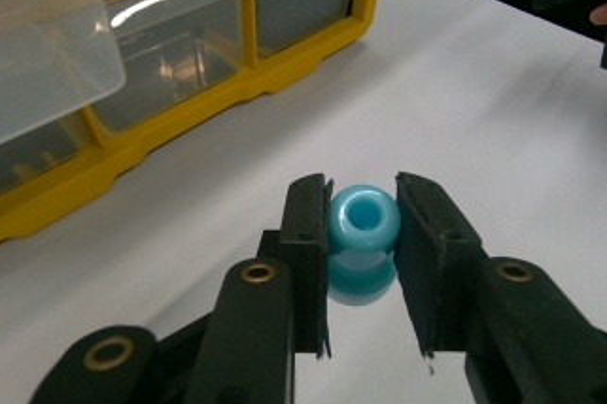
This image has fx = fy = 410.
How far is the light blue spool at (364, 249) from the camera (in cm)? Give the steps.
Actual size ≈ 2.9 cm
Endpoints: (364, 185), (364, 304)
Size in the image = 304 - 185 = 119 px
Distance = focal length · actual size / size in the image = 410 · 2.9 / 119 = 10.0 cm
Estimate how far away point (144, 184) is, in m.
0.260
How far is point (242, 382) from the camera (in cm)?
5.0
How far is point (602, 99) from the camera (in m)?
0.361
